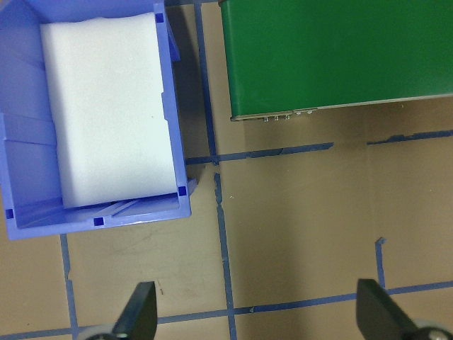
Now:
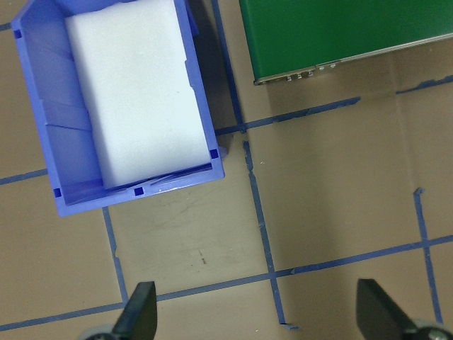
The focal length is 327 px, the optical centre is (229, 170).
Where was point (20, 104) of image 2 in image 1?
out of view
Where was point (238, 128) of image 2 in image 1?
[211, 159]
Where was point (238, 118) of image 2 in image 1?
[211, 149]
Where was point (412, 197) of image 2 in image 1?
[374, 246]
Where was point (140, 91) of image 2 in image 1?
[113, 110]
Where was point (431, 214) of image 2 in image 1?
[390, 264]
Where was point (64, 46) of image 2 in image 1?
[36, 55]
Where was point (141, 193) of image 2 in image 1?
[101, 223]
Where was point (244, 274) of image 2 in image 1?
[201, 308]
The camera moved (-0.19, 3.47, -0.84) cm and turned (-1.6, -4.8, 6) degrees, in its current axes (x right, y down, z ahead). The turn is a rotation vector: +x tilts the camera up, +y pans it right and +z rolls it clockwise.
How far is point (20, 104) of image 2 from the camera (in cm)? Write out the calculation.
In image 1: out of view, so can't triangulate
Estimated depth: about 52.3 cm
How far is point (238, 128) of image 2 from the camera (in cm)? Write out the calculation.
In image 1: (211, 159)
Lens distortion: small
With the camera's turn undone = (211, 159) rotated by (1.6, 4.8, -6) degrees = (237, 150)
Parallax in y = 150 - 128 = 22 px
Pixels from centre = 150 - 170 = -20 px
Depth = (focal length * move down - pixels from centre * move ahead) / parallax = (327 * 3.47 - (-20) * (-0.84)) / 22 = (1134.69 - 16.8) / 22 = 1117.89 / 22 = 50.8 cm
